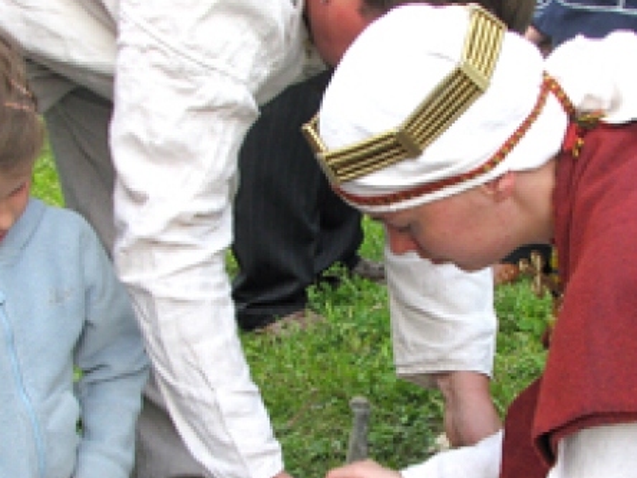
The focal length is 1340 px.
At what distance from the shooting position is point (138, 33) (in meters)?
2.23

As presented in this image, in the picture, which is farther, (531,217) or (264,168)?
(264,168)

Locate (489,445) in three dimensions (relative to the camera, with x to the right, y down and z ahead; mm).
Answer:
(305, 367, 2346)

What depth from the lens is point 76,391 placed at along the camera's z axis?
9.81ft

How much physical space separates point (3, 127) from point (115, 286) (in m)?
0.48

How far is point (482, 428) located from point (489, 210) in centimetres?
100

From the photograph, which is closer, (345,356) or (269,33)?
(269,33)

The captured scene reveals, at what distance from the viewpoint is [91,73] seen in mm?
2614

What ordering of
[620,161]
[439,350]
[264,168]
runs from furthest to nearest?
[264,168] → [439,350] → [620,161]

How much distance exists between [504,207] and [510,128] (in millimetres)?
132

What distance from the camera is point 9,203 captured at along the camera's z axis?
259 centimetres

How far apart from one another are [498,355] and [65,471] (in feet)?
5.71

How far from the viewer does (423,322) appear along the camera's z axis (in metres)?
2.87

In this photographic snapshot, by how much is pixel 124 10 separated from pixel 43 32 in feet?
1.15

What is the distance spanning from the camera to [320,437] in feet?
12.2

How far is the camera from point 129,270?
2348 millimetres

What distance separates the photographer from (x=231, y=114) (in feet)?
7.57

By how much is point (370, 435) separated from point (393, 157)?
6.14 feet

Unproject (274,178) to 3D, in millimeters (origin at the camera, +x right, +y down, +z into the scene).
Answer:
(-142, -197, 4421)

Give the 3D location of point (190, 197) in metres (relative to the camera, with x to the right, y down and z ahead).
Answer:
(-0.22, -0.07, 2.29)

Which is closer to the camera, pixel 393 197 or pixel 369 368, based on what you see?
pixel 393 197

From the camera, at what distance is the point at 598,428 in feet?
5.87

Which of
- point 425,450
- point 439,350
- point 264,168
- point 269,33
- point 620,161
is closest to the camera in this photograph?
point 620,161
